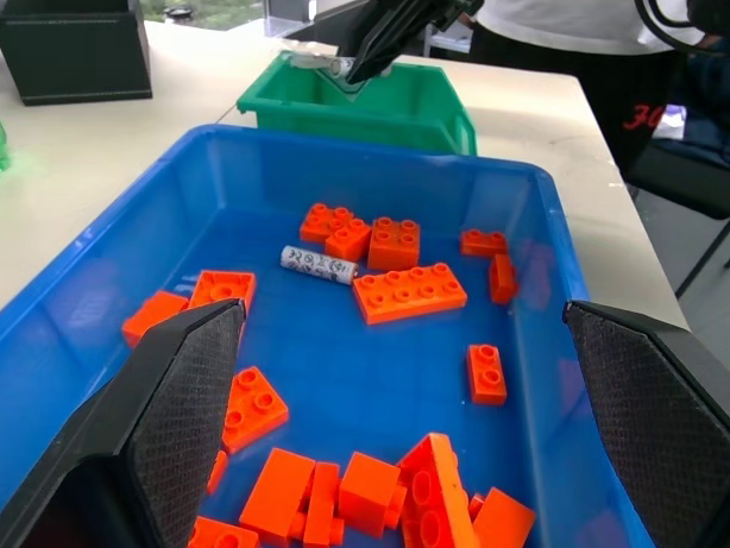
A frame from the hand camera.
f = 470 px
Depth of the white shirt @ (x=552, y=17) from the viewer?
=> About 0.821 m.
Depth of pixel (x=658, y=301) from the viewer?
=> About 0.300 m.
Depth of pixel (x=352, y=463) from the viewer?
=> About 0.168 m.
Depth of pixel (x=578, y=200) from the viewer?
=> About 0.402 m.
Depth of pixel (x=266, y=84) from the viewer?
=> About 0.329 m.
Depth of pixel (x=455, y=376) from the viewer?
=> About 0.237 m.
